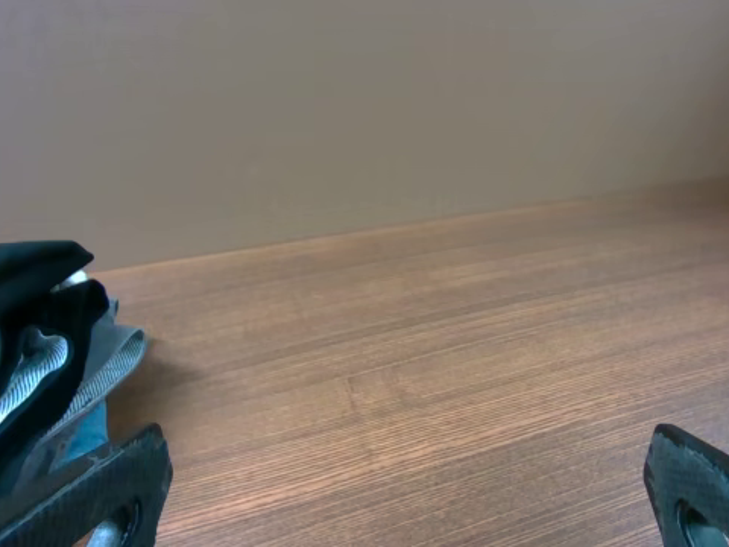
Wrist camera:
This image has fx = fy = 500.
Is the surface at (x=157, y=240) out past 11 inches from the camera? yes
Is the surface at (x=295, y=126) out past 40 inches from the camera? no
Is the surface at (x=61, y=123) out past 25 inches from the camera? no
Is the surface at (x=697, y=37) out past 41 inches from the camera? no
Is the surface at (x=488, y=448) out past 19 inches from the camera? no
